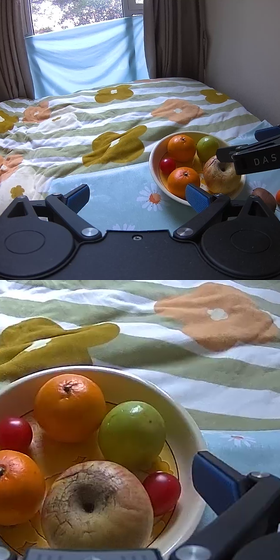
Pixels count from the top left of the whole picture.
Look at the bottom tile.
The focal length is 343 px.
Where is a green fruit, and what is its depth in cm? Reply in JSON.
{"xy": [132, 433], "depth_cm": 25.1}
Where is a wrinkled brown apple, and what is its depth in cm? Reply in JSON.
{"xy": [96, 506], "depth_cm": 19.3}
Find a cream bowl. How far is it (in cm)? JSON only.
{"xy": [188, 425], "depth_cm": 27.1}
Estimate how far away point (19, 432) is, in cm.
27.6
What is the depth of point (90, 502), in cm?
19.6
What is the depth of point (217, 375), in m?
0.612
